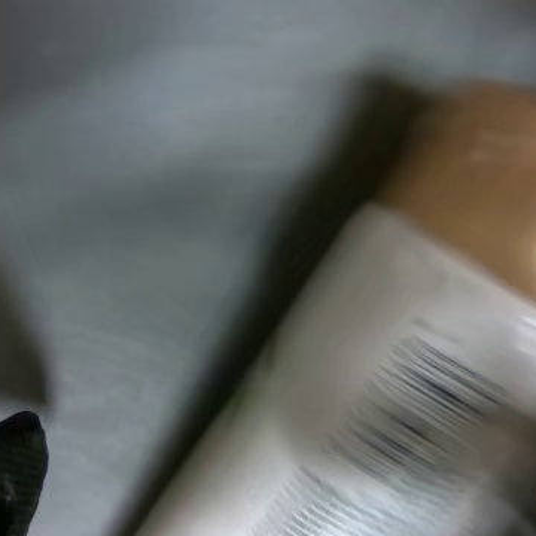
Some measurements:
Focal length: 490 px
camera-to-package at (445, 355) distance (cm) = 7.4
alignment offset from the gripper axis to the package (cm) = right by 2.4, then up by 2.8
